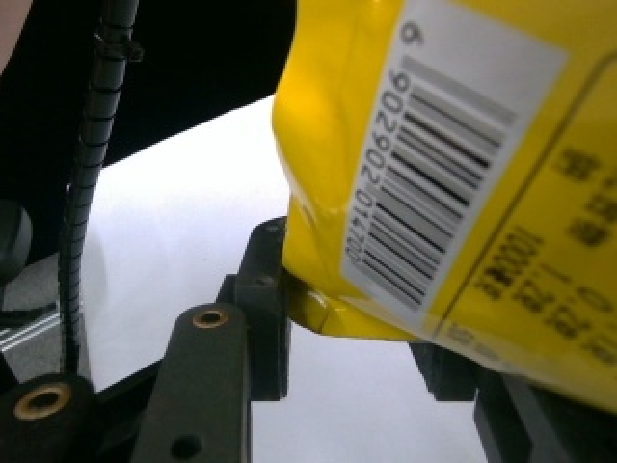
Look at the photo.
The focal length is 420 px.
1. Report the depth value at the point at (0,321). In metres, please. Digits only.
1.195
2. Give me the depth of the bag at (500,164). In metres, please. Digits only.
0.047
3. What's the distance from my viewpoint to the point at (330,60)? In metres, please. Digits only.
0.061
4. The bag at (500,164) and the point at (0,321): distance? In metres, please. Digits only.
1.482
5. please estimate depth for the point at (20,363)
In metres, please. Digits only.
1.087
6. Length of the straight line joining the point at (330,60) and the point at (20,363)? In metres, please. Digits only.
1.325
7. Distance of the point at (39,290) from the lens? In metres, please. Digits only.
1.259
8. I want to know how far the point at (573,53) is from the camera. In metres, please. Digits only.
0.039
